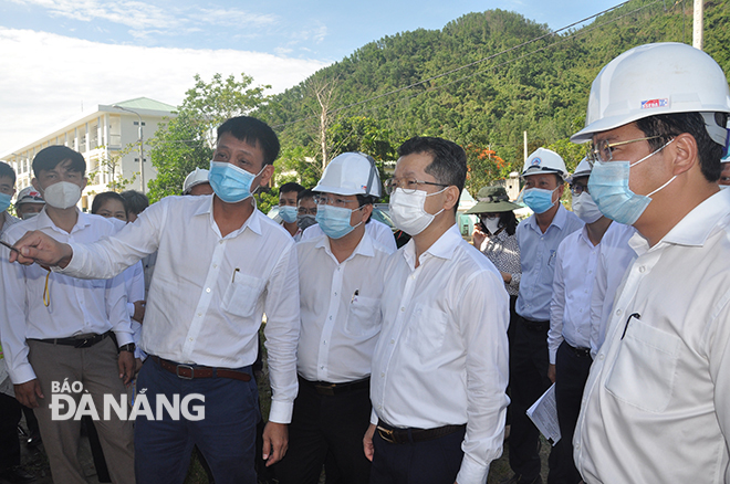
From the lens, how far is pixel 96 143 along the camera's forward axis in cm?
4400

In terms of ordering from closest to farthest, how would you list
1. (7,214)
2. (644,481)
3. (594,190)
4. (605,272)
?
(644,481)
(594,190)
(605,272)
(7,214)

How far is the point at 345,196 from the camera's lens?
124 inches

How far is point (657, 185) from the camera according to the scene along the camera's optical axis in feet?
4.69

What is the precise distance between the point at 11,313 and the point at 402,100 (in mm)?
65644

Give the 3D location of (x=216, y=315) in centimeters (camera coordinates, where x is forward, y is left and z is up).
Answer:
(244, 77, -38)

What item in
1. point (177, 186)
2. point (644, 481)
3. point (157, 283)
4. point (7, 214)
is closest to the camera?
point (644, 481)

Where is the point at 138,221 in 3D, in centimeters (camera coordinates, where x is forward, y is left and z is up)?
(250, 120, 11)

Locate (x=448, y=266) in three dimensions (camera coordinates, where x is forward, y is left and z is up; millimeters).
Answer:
(2117, -375, -112)

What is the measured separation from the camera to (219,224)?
2.60 metres

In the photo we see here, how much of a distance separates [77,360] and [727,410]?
3.51m

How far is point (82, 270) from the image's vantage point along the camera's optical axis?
212cm

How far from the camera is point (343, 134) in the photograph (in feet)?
81.9

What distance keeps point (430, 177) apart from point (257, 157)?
1033mm

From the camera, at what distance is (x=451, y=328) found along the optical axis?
2018 millimetres

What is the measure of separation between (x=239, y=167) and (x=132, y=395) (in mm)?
2046

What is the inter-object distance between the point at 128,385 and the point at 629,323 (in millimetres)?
3405

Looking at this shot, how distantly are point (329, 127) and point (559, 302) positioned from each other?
23.1 metres

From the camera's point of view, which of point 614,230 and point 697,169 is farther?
point 614,230

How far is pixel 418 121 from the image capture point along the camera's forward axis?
5916 cm

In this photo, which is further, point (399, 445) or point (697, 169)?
point (399, 445)

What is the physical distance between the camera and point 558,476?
3.18 m

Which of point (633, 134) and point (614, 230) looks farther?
point (614, 230)
